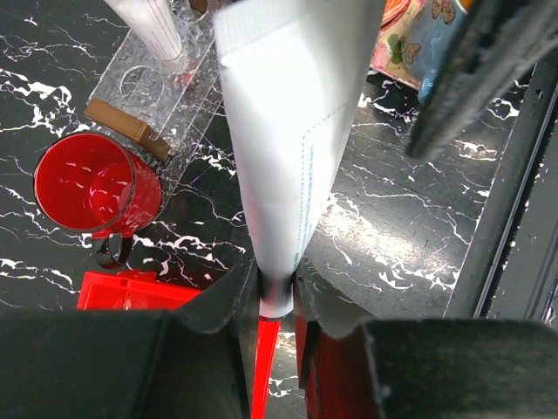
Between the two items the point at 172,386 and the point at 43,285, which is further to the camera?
the point at 43,285

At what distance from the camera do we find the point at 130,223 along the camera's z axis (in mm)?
323

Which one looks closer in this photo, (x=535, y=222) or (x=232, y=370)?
(x=232, y=370)

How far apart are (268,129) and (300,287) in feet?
0.177

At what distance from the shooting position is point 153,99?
1.038ft

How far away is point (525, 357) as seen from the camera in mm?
32

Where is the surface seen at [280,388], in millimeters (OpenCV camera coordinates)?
(0, 189, 363)

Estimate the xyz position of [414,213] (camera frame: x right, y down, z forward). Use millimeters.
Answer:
(153, 1, 385)

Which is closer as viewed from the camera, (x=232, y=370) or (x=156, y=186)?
(x=232, y=370)

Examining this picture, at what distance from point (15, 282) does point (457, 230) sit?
0.494 meters

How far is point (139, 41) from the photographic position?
32.0cm

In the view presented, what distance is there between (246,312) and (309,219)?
0.100 ft

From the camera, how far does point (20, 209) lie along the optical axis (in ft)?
1.228

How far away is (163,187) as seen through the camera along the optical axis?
1.244ft

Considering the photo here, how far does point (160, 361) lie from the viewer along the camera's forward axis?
38 millimetres

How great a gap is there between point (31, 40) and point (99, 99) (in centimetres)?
17.5

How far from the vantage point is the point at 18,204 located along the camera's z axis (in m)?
0.375

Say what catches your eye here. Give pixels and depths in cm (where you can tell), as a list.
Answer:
- red cup (96, 192): 36.1 cm
- brown block (126, 122): 30.1 cm
- white toothpaste tube (292, 131): 6.6 cm
- clear tray (187, 87)
